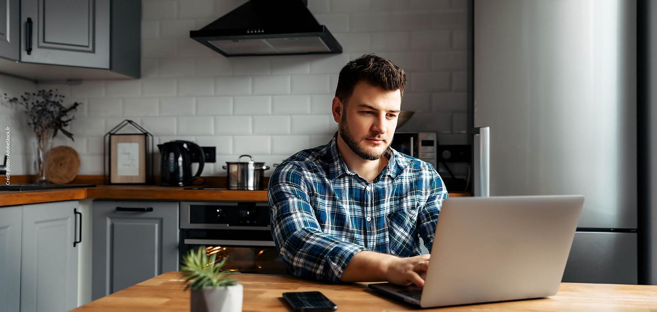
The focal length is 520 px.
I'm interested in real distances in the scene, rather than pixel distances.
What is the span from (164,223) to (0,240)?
2.30ft

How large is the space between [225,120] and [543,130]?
1842 mm

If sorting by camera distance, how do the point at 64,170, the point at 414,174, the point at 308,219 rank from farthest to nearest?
1. the point at 64,170
2. the point at 414,174
3. the point at 308,219

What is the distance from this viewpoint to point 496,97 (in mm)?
2416

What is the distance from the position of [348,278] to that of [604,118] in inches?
67.6

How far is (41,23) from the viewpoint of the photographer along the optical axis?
2789mm

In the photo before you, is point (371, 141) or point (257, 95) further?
point (257, 95)

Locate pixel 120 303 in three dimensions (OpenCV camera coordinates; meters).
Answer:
(-0.37, 0.26, 0.93)

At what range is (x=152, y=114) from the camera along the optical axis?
3305mm

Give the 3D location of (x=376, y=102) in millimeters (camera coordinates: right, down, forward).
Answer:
(135, -152, 1477)

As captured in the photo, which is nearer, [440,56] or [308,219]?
[308,219]

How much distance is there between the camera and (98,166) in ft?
10.9

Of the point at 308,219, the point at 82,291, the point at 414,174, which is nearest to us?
the point at 308,219

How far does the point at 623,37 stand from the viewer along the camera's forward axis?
231 cm

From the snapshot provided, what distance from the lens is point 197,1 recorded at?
327cm

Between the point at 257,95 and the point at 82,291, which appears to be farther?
the point at 257,95

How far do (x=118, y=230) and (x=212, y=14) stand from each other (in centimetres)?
144

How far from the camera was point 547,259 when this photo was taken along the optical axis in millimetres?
948

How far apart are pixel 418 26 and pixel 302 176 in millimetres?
1873

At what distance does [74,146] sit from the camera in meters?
3.35

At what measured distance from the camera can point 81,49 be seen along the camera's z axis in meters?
2.88

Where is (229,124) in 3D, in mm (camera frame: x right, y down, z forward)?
(-613, -197, 3236)

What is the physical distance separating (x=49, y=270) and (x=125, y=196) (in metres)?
0.49
